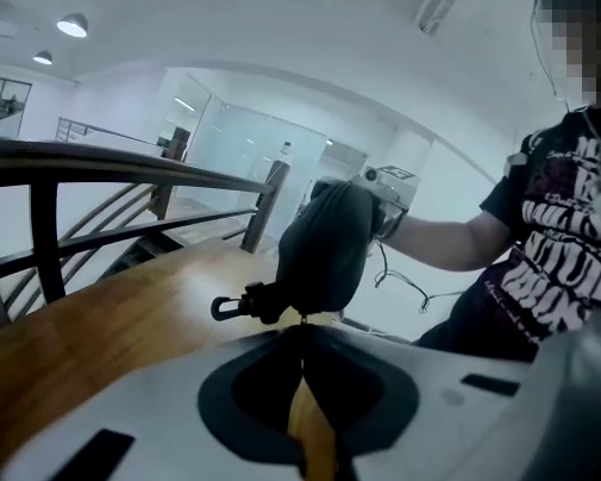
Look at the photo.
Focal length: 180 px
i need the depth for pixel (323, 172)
approx. 352 cm
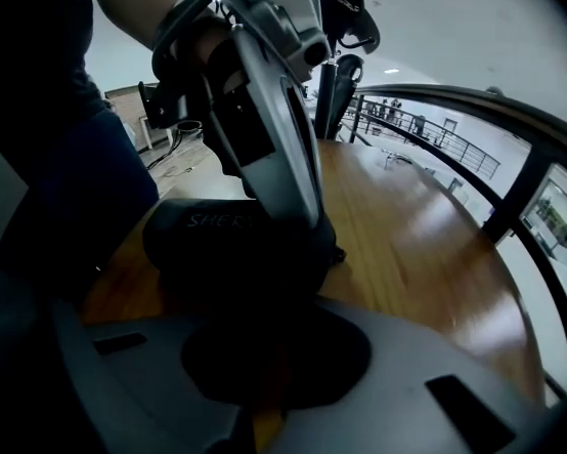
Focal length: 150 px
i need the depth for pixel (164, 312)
approx. 10 cm
